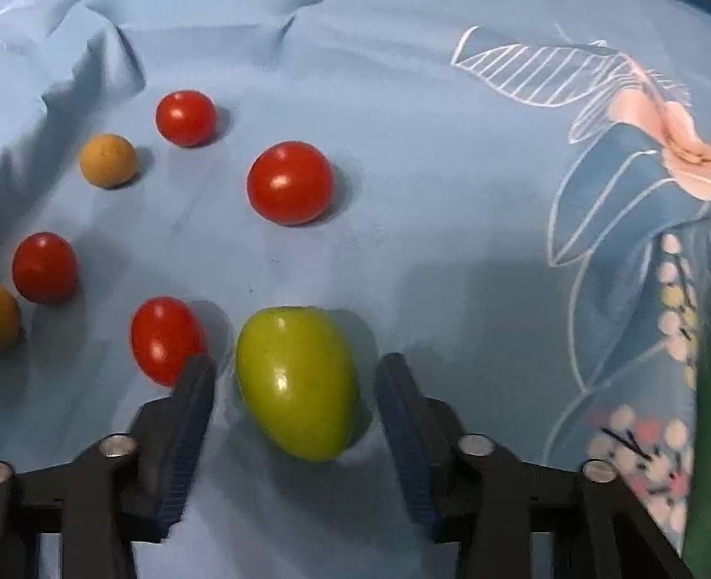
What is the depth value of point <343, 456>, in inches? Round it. About 5 in.
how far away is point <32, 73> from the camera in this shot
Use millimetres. About 179 mm.
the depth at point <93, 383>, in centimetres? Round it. About 13 cm.
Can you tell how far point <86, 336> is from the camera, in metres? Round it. About 0.14 m.
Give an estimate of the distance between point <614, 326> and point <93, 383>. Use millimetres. About 182 mm.
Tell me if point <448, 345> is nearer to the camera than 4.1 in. No.
